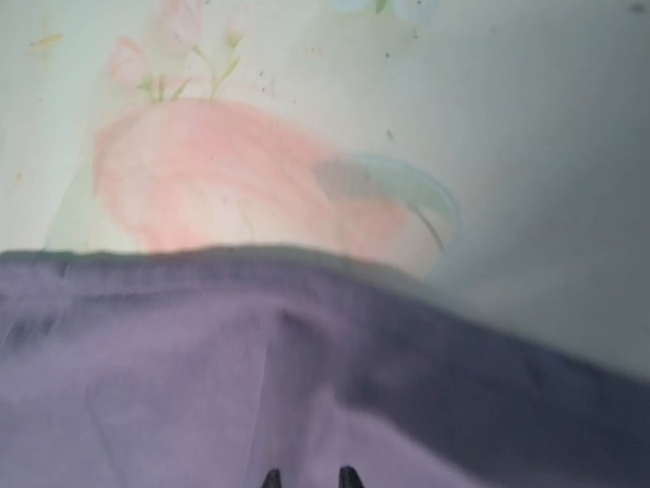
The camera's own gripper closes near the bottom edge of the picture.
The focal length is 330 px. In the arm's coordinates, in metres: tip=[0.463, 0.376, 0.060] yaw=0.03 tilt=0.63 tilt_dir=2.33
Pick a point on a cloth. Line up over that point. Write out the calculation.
Cloth: at (81, 404)
Where the gripper would land: (328, 445)
Error right in the picture ≈ -0.146 m
Error up in the picture ≈ -0.008 m, ignoring height (the point only appears above the landing spot because of the viewpoint)
Picture right, in the arm's axes = (cos(yaw), sin(yaw)) = (cos(0.03), sin(0.03)) = (1.000, 0.030)
Picture up, in the arm's axes = (-sin(yaw), cos(yaw)) = (-0.030, 1.000)
Move = error right · picture right + error up · picture up = -0.146 · (1.000, 0.030) + (-0.008) · (-0.030, 1.000) = (-0.146, -0.012) m
Target = tip + move = (0.463, 0.376) + (-0.146, -0.012) = (0.317, 0.364) m
Length of the move = √((-0.146)² + (-0.012)²) = 0.146 m
Lined up before moving (within 0.02 m)? 0.146 ≥ 0.02, so no
